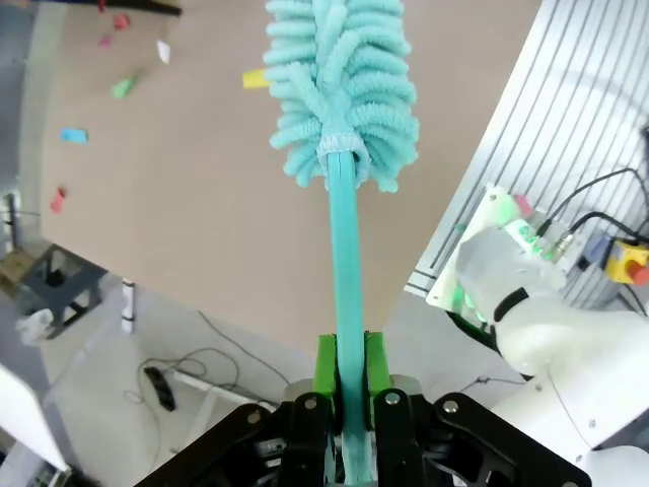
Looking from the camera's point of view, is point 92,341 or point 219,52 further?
point 92,341

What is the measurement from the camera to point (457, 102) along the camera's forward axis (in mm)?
384

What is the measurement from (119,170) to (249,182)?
19.8 centimetres

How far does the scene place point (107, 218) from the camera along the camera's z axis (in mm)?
487

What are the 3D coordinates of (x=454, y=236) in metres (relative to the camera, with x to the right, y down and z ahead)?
(0.215, -0.022, 0.604)

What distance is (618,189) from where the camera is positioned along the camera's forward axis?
0.528 metres

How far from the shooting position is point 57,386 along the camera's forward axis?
1106mm

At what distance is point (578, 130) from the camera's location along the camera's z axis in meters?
0.499

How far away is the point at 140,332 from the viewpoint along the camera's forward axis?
174.5 cm

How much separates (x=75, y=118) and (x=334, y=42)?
48.8 centimetres

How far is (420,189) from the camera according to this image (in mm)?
435

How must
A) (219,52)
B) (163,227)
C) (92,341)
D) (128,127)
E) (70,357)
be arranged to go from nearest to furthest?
(219,52) < (128,127) < (163,227) < (92,341) < (70,357)

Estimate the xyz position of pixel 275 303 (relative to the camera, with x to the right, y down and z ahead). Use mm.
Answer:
(-77, 77, 524)

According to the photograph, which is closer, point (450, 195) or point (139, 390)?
point (450, 195)

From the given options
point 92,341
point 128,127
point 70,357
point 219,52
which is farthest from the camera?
point 70,357

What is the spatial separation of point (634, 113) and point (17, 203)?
8.182 ft

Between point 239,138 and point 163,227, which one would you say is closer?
point 239,138

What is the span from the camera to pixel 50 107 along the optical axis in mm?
414

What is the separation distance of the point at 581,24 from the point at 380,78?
58.9 cm

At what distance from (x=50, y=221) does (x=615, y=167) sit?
0.998 meters

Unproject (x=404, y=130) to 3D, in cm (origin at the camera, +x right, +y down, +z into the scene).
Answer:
(2.7, -4.3, 12.6)

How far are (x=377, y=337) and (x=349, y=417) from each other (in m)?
0.033

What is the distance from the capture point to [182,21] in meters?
0.361
